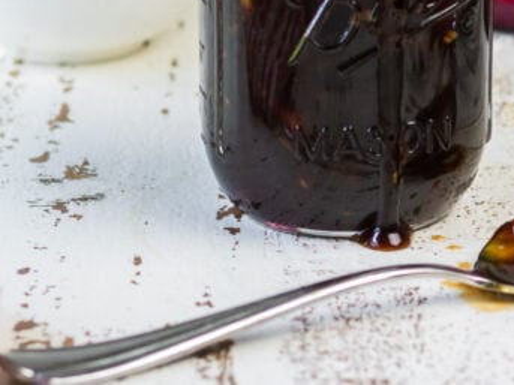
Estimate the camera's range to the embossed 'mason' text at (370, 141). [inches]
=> Around 22.3 inches.
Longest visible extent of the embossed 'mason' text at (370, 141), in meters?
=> Maybe 0.040 meters.
